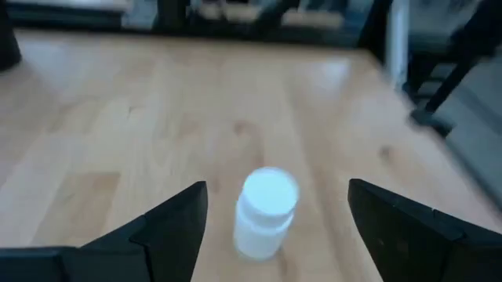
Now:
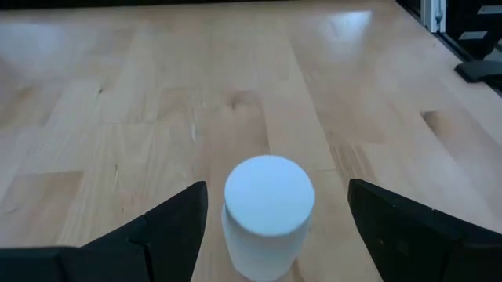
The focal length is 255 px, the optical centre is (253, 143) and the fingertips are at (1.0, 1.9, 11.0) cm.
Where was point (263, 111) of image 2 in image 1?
[261, 138]
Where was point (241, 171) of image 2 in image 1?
[253, 181]
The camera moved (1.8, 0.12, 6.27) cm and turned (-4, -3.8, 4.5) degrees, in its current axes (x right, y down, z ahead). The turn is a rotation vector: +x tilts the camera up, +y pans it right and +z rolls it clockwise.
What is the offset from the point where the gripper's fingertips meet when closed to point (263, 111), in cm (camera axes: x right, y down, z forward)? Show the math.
Match in image 1: (261, 138)
Lens distortion: small
With the camera's turn undone = (261, 138) rotated by (4, 3.8, -4.5) degrees = (277, 119)
Shift in x = 277 - 263 = 14 px
Pixels from centre = 277 - 253 = 24 px
Depth = (focal length * move right - pixels from centre * move ahead) / shift = (255 * 1.8 - 24 * 6.27) / 14 = (459 - 150.48) / 14 = 308.52 / 14 = 22.0 cm
Right of the camera = (x - centre x) * depth / focal length = (263 - 253) * 22.0 / 255 = 0.9 cm
Down from the camera = (y - centre y) * depth / focal length = (111 - 143) * 22.0 / 255 = -2.8 cm
Offset = (right, down, depth) - fingertips = (0.9, -2.8, 22.0) - (1.0, 1.9, 11.0) = (-0.1, -4.7, 11.0) cm
If I closed now, would that point be between the fingertips? no
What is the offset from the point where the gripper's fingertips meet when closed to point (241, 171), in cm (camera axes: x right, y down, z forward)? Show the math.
Match in image 1: (253, 181)
Lens distortion: small
With the camera's turn undone = (253, 181) rotated by (4, 3.8, -4.5) degrees = (272, 162)
Shift in x = 272 - 241 = 31 px
Pixels from centre = 272 - 253 = 19 px
Depth = (focal length * move right - pixels from centre * move ahead) / shift = (255 * 1.8 - 19 * 6.27) / 31 = (459 - 119.13) / 31 = 339.87 / 31 = 11.0 cm
Right of the camera = (x - centre x) * depth / focal length = (241 - 253) * 11.0 / 255 = -0.5 cm
Down from the camera = (y - centre y) * depth / focal length = (171 - 143) * 11.0 / 255 = 1.2 cm
Offset = (right, down, depth) - fingertips = (-0.5, 1.2, 11.0) - (1.0, 1.9, 11.0) = (-1.5, -0.7, 0.0) cm
If I closed now, would that point be between the fingertips? yes
